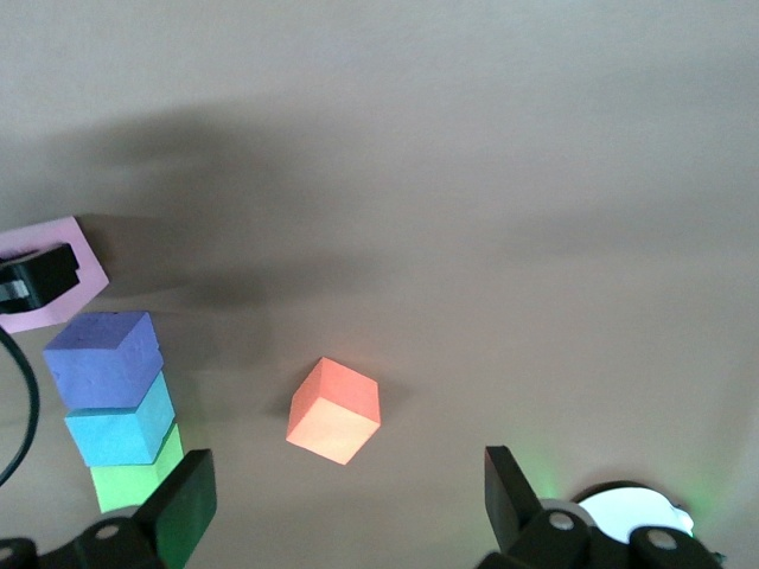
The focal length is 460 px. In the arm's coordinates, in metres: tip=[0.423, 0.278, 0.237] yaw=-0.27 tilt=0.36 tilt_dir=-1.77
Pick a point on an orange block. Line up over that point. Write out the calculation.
Orange block: pixel (333, 410)
Where the gripper would land: (358, 225)
Offset right in the picture ≈ -0.025 m
Offset up in the picture ≈ -0.144 m
Picture right, in the arm's axes = (cos(yaw), sin(yaw)) = (cos(-0.27), sin(-0.27)) = (0.964, -0.267)
Picture up, in the arm's axes = (-sin(yaw), cos(yaw)) = (0.267, 0.964)
Move = offset right * picture right + offset up * picture up = -0.025 * (0.964, -0.267) + (-0.144) * (0.267, 0.964) = (-0.063, -0.132) m
New position = tip + move = (0.423, 0.278) + (-0.063, -0.132) = (0.360, 0.146) m
Distance to move = sqrt((-0.063)^2 + (-0.132)^2) = 0.146 m
Lined up already (within 0.02 m)? 0.146 >= 0.02, so no
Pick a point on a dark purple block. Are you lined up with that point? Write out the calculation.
Dark purple block: pixel (104, 357)
Where the gripper would land: (358, 225)
Offset right in the picture ≈ -0.195 m
Offset up in the picture ≈ -0.078 m
Picture right, in the arm's axes = (cos(yaw), sin(yaw)) = (cos(-0.27), sin(-0.27)) = (0.964, -0.267)
Picture up, in the arm's axes = (-sin(yaw), cos(yaw)) = (0.267, 0.964)
Move = offset right * picture right + offset up * picture up = -0.195 * (0.964, -0.267) + (-0.078) * (0.267, 0.964) = (-0.209, -0.023) m
New position = tip + move = (0.423, 0.278) + (-0.209, -0.023) = (0.214, 0.255) m
Distance to move = sqrt((-0.209)^2 + (-0.023)^2) = 0.210 m
Lined up (within 0.02 m)? 0.210 >= 0.02, so no
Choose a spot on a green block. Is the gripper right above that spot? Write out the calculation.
Green block: pixel (134, 484)
Where the gripper would land: (358, 225)
Offset right in the picture ≈ -0.210 m
Offset up in the picture ≈ -0.220 m
Picture right, in the arm's axes = (cos(yaw), sin(yaw)) = (cos(-0.27), sin(-0.27)) = (0.964, -0.267)
Picture up, in the arm's axes = (-sin(yaw), cos(yaw)) = (0.267, 0.964)
Move = offset right * picture right + offset up * picture up = -0.210 * (0.964, -0.267) + (-0.220) * (0.267, 0.964) = (-0.261, -0.156) m
New position = tip + move = (0.423, 0.278) + (-0.261, -0.156) = (0.162, 0.122) m
Distance to move = sqrt((-0.261)^2 + (-0.156)^2) = 0.304 m
Lined up (within 0.02 m)? 0.304 >= 0.02, so no
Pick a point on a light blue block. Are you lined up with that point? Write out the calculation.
Light blue block: pixel (116, 422)
Where the gripper would land: (358, 225)
Offset right in the picture ≈ -0.203 m
Offset up in the picture ≈ -0.141 m
Picture right, in the arm's axes = (cos(yaw), sin(yaw)) = (cos(-0.27), sin(-0.27)) = (0.964, -0.267)
Picture up, in the arm's axes = (-sin(yaw), cos(yaw)) = (0.267, 0.964)
Move = offset right * picture right + offset up * picture up = -0.203 * (0.964, -0.267) + (-0.141) * (0.267, 0.964) = (-0.233, -0.082) m
New position = tip + move = (0.423, 0.278) + (-0.233, -0.082) = (0.190, 0.196) m
Distance to move = sqrt((-0.233)^2 + (-0.082)^2) = 0.247 m
Lined up (within 0.02 m)? 0.247 >= 0.02, so no
